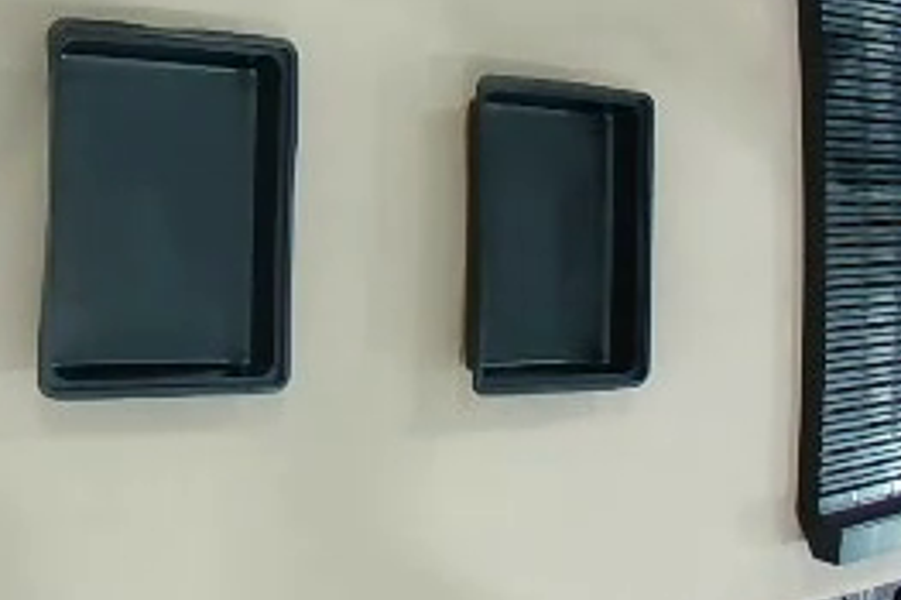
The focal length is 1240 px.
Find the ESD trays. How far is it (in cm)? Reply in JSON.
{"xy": [173, 207], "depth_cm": 66.1}
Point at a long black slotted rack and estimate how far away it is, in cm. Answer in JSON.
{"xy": [892, 279], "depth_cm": 89.2}
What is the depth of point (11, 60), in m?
0.616
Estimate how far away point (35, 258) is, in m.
0.632
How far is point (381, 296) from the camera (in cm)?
72.0
